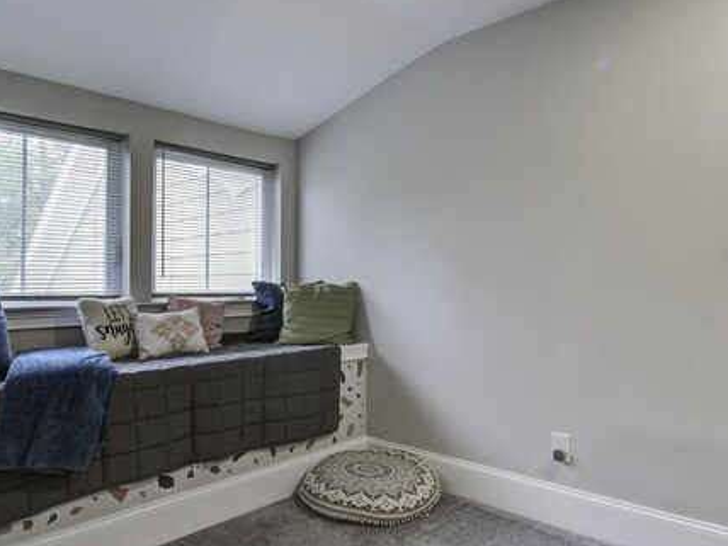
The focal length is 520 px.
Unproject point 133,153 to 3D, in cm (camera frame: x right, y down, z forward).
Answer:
(-120, -61, 278)

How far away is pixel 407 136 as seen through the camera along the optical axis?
2.87m

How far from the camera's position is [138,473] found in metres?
2.06

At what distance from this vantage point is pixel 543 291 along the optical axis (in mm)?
2321

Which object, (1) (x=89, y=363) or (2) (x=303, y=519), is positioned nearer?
(1) (x=89, y=363)

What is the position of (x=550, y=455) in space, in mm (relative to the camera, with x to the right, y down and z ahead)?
(834, 817, 2282)

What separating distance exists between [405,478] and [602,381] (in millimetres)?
1017

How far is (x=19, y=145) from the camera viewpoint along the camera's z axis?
252 cm

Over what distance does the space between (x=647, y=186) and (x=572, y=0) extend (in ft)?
2.87

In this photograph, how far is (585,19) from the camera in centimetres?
222

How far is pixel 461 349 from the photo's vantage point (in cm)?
261

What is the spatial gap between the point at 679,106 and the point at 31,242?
9.41 ft

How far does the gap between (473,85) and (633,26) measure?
735mm

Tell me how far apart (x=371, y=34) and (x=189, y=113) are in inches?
44.0

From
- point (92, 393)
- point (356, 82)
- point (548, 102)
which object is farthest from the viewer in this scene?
point (356, 82)

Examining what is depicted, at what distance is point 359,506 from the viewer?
2.27m

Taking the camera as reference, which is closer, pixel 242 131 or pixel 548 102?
pixel 548 102

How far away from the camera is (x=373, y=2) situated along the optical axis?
7.88ft

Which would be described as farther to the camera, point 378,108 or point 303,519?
point 378,108

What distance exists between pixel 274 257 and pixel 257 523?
167 centimetres

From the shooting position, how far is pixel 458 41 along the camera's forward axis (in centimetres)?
268

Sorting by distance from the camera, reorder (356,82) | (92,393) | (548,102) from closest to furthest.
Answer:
(92,393) → (548,102) → (356,82)

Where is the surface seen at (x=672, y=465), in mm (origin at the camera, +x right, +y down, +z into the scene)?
(1193, 744, 1960)
